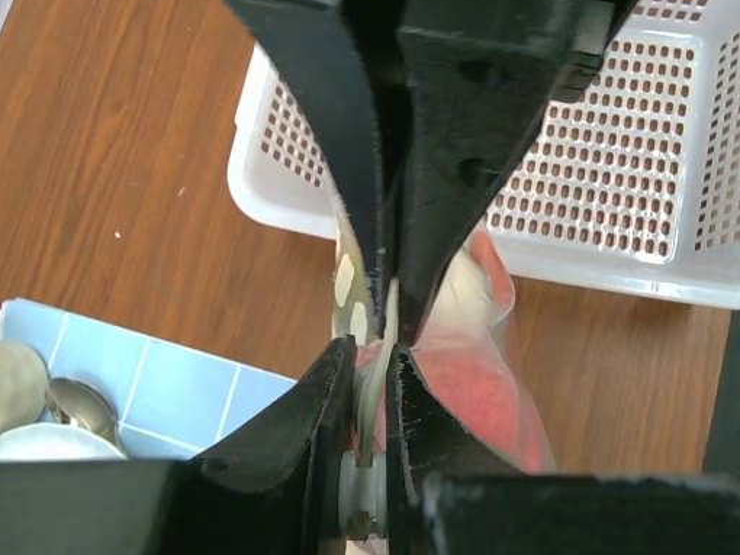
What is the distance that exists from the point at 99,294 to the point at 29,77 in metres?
0.236

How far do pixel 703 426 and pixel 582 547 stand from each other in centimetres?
42.4

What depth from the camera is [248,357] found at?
18.06 inches

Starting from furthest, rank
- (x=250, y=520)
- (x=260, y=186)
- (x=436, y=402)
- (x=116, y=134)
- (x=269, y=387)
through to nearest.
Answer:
(x=116, y=134)
(x=269, y=387)
(x=260, y=186)
(x=436, y=402)
(x=250, y=520)

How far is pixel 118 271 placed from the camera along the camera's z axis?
0.497 m

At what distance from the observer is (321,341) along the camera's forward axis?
0.449 m

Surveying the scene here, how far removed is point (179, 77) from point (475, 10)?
50.8cm

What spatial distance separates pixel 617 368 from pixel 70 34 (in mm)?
579

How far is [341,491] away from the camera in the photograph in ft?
0.357

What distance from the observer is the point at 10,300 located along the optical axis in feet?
1.677

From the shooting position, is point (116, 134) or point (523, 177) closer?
point (523, 177)

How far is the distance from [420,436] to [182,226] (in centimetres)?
44.5

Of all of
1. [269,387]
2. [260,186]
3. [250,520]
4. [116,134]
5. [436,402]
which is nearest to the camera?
[250,520]

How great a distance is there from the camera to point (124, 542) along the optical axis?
0.112 feet

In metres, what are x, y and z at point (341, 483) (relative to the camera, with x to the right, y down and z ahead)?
(-0.005, 0.039, 0.110)

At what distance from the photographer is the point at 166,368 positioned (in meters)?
0.470

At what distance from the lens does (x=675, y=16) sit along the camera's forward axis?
422 millimetres

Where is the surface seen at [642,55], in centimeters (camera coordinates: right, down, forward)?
(21.5, -17.5, 42.7)

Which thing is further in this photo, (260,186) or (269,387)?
(269,387)

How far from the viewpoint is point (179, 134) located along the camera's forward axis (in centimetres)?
50.9

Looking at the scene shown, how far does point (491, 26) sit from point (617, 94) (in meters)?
0.412

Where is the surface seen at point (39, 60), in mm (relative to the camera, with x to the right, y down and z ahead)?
(-319, -211, 555)

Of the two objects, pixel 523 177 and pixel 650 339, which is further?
pixel 523 177
